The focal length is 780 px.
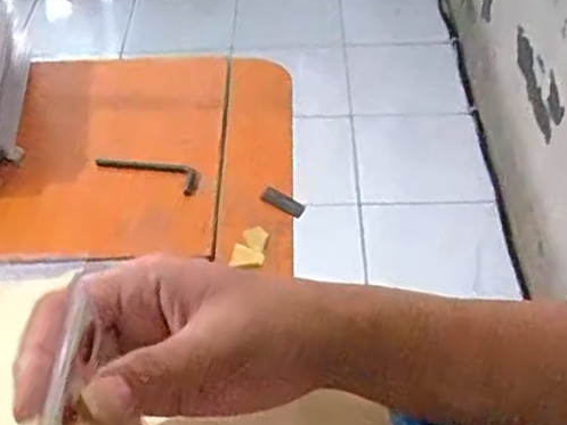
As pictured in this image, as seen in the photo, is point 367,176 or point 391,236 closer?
point 391,236

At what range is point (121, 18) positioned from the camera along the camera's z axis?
2.775 meters

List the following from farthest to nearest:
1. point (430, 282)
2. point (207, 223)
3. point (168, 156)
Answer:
point (430, 282) → point (168, 156) → point (207, 223)

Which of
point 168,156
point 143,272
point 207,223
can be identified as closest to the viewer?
point 143,272

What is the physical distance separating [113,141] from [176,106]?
0.182ft

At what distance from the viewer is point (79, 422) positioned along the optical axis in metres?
0.295

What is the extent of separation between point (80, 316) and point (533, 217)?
50.74 inches

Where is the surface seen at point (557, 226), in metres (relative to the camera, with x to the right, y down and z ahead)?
(0.507, 0.025, 1.444)

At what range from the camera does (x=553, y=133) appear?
1.379 metres

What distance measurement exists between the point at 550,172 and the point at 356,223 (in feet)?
1.461

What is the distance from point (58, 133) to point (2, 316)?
20.0 cm

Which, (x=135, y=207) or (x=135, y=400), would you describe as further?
(x=135, y=207)

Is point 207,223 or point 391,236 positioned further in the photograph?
point 391,236

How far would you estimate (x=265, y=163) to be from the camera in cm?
64.9

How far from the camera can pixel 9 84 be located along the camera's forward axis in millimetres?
585

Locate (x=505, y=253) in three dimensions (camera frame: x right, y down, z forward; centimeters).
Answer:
(42.7, 7.9, 149.5)

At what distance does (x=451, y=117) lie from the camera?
192.0 centimetres

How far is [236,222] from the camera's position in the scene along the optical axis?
2.249 feet

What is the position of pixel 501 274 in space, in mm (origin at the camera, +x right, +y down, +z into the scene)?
(418, 118, 1498)

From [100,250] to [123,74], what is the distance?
16.6 cm

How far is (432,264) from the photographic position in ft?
5.154

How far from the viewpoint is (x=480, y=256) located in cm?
151.9

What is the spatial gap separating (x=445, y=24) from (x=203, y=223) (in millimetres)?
2028
